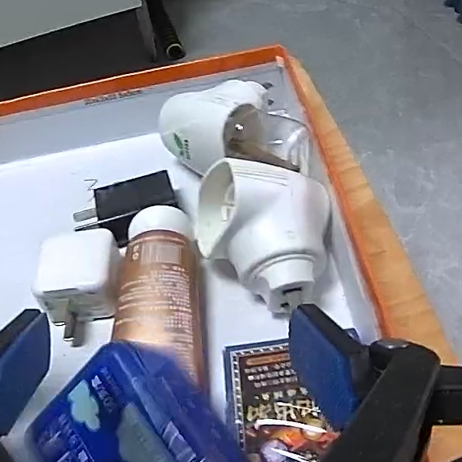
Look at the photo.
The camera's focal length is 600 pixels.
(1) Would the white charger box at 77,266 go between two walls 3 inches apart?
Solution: yep
